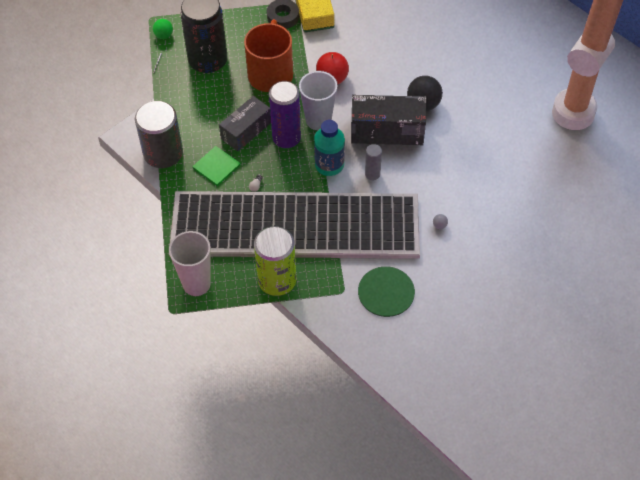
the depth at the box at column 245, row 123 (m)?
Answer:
~2.0m
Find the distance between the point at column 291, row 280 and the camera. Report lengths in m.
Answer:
~1.9m
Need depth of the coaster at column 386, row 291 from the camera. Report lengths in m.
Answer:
~1.9m
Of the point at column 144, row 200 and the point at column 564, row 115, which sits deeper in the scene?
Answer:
The point at column 144, row 200
